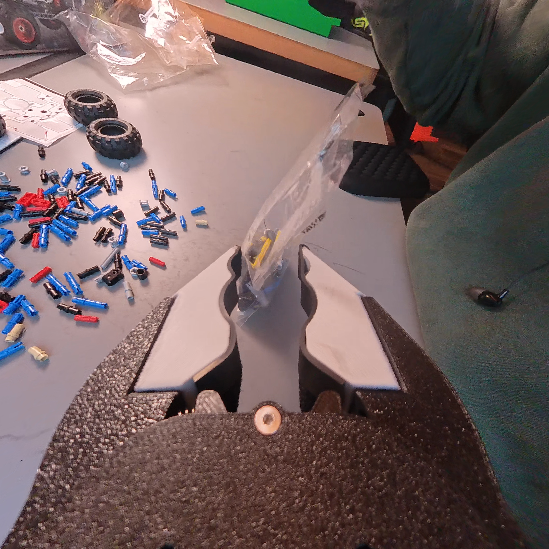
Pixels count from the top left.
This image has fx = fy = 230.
Please tell me the depth of the grey table near (237,133) as seen from the camera. A rough figure will do. Spell it out.
Fifteen inches
Verify: point (220,280) has smaller depth from the camera than the printed sheet near (27,109). Answer yes or no.
Yes
Is point (487,39) nearer to the camera than point (330,528), or the other way round?
Point (330,528)
